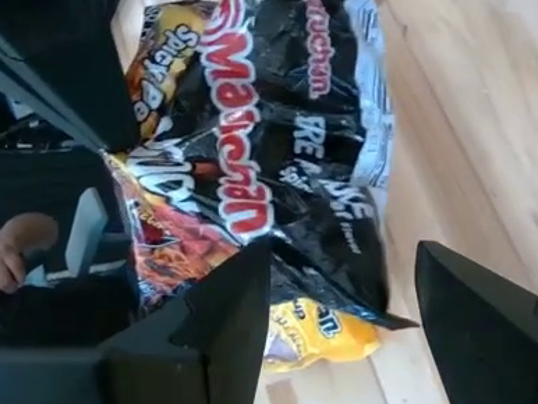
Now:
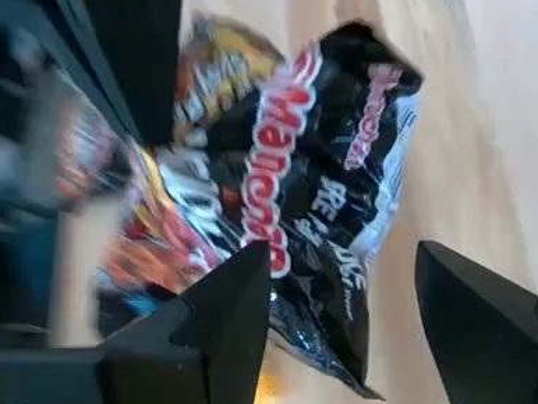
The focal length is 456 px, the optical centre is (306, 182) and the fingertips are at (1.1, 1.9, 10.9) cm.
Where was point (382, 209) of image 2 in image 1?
[374, 127]
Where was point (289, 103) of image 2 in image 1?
[230, 54]
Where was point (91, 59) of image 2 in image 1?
[35, 87]
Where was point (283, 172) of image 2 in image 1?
[251, 126]
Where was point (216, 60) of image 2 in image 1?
[164, 43]
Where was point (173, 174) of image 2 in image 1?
[144, 169]
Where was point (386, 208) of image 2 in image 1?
[379, 124]
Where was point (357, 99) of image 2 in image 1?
[297, 20]
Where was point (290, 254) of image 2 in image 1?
[274, 205]
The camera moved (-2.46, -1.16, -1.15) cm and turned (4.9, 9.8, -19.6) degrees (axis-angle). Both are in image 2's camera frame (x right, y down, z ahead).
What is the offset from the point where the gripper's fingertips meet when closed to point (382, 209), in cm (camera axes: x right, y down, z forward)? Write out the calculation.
In image 1: (374, 127)
Lens distortion: small
Corrected for the turn = (374, 127) rotated by (-4.9, -9.8, 19.6) degrees = (304, 178)
Parallax in x = 304 - 382 = -78 px
Pixels from centre = 304 - 306 = -2 px
Depth = (focal length × move right - pixels from centre × move ahead) / parallax = (456 × (-2.46) - (-2) × (-1.15)) / (-78) = (-1121.76 - 2.3) / (-78) = -1124.06 / (-78) = 14.4 cm
Right of the camera = (x - centre x) × depth / focal length = (382 - 306) × 14.4 / 456 = 2.4 cm
Down from the camera = (y - centre y) × depth / focal length = (209 - 182) × 14.4 / 456 = 0.9 cm
Offset = (right, down, depth) - fingertips = (2.4, 0.9, 14.4) - (1.1, 1.9, 10.9) = (1.3, -1.0, 3.5) cm
Between the fingers? no
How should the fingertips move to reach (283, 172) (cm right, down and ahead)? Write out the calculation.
In image 1: (251, 126)
Lens distortion: small
Corrected for the turn = (251, 126) rotated by (-4.9, -9.8, 19.6) degrees = (188, 134)
Parallax in x = 188 - 283 = -95 px
Pixels from centre = 188 - 306 = -118 px
Depth = (focal length × move right - pixels from centre × move ahead) / parallax = (456 × (-2.46) - (-118) × (-1.15)) / (-95) = (-1121.76 - 135.7) / (-95) = -1257.46 / (-95) = 13.2 cm
Right of the camera = (x - centre x) × depth / focal length = (283 - 306) × 13.2 / 456 = -0.7 cm
Down from the camera = (y - centre y) × depth / focal length = (172 - 182) × 13.2 / 456 = -0.3 cm
Offset = (right, down, depth) - fingertips = (-0.7, -0.3, 13.2) - (1.1, 1.9, 10.9) = (-1.8, -2.2, 2.3) cm
Between the fingers? no
